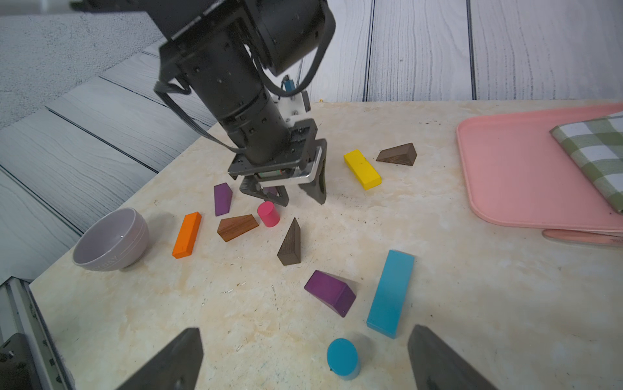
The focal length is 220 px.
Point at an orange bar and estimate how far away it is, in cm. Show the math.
Location: (185, 244)
Opposite edges: (180, 257), (194, 213)
Apparent span = √((194 - 180)² + (257 - 213)²) = 46 px
Real span ≈ 8.5 cm
Depth = focal length × real span / apparent span = 220 × 8.5 / 46 = 40.7 cm
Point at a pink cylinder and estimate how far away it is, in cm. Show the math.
Location: (267, 212)
Opposite edges: (262, 203), (274, 225)
Apparent span = √((274 - 262)² + (225 - 203)²) = 25 px
Real span ≈ 4.0 cm
Depth = focal length × real span / apparent span = 220 × 4.0 / 25 = 35.2 cm
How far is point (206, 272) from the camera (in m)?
0.350
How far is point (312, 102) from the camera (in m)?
0.603
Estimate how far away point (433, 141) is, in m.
0.389
